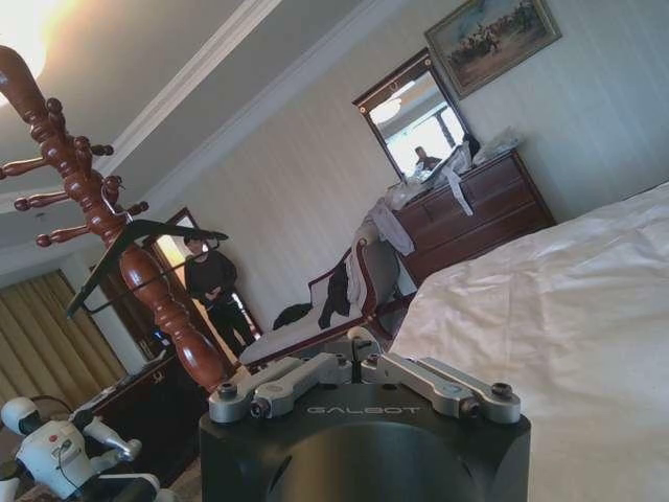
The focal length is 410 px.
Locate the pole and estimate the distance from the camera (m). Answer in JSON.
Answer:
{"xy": [158, 288], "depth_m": 0.956}

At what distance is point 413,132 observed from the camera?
11.526 feet

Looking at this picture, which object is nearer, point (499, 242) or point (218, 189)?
point (499, 242)

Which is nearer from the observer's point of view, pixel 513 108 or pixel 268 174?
pixel 513 108

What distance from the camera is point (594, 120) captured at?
3009 mm

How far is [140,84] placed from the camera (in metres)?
2.964

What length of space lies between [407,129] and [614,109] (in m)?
1.514

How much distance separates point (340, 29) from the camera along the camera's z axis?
3.500m

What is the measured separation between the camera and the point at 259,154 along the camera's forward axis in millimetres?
4194

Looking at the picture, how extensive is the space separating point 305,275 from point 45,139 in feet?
11.591

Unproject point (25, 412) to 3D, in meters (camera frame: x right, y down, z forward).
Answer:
(-1.659, 0.867, 2.222)

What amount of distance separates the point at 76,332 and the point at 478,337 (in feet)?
17.474

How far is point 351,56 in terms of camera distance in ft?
11.654

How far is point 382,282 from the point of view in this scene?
3.468m

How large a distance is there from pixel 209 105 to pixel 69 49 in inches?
53.40

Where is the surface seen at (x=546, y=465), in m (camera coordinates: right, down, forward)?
(0.316, 0.308, 0.590)

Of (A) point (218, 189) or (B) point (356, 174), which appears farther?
(A) point (218, 189)

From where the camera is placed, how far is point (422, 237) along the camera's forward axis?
3.293 m
